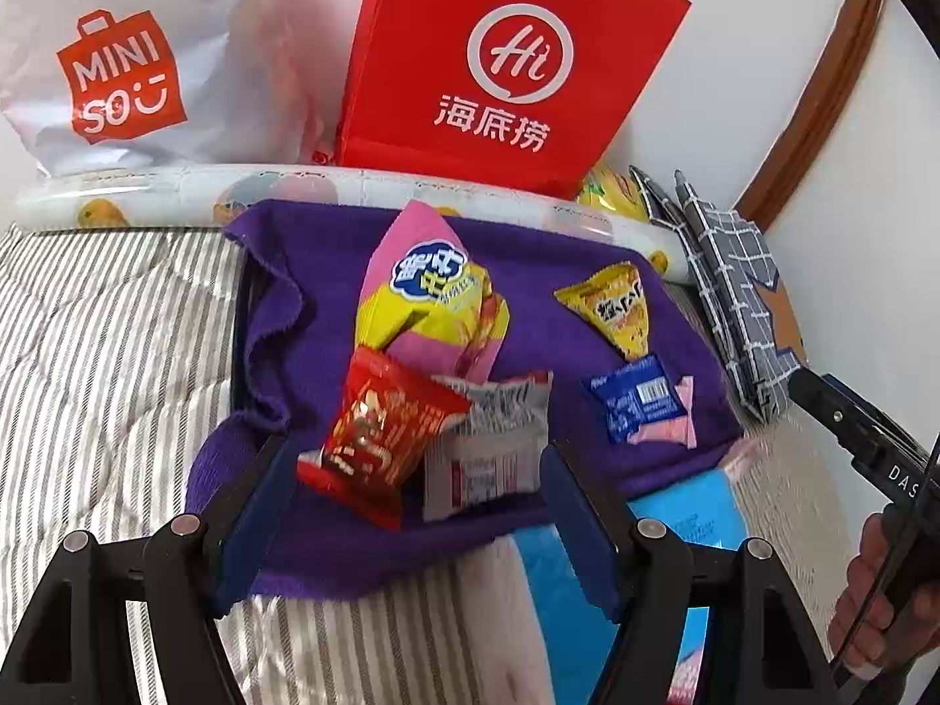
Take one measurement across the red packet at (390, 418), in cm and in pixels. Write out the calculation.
True span ≈ 6.8 cm
Edge pixels: (343, 503), (418, 370)
Apparent span = √((418 - 343)² + (503 - 370)²) = 153 px
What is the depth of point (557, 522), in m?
0.10
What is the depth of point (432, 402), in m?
0.17
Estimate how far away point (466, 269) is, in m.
0.19
